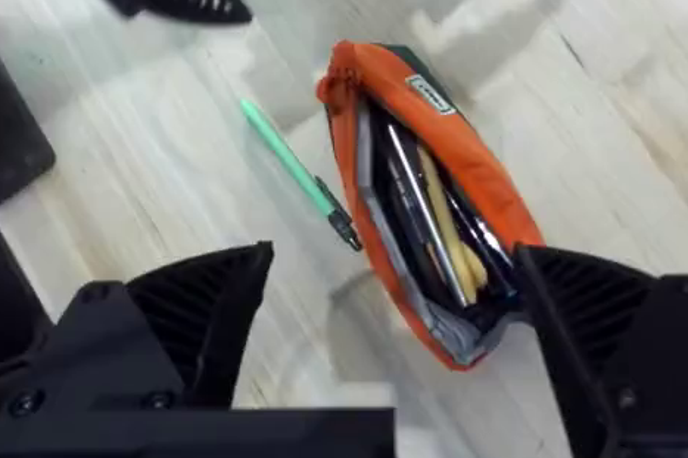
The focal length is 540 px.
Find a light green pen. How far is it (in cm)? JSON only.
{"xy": [317, 192], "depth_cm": 40.4}
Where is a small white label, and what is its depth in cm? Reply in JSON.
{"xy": [422, 87], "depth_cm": 34.7}
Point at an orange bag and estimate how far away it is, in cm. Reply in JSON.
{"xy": [376, 74], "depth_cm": 34.6}
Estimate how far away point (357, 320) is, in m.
0.401
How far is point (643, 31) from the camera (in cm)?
39.4
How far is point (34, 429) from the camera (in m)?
0.102
